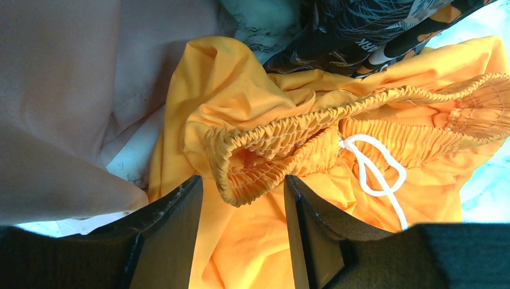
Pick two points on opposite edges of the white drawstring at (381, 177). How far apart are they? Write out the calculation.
Actual size ≈ 3.5 cm
Edges: (365, 192), (398, 162)
Apparent size = √((398 − 365)² + (192 − 162)²) = 45 px
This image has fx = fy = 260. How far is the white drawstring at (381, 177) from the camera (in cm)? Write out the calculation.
Depth = focal length × actual size ÷ apparent size = 260 × 3.5 ÷ 45 = 20.2 cm
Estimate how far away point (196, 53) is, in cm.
18.2
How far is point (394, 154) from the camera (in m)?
0.214
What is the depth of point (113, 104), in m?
0.207
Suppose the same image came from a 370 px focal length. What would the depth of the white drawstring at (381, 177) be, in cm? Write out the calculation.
Depth = focal length × actual size ÷ apparent size = 370 × 3.5 ÷ 45 = 28.8 cm
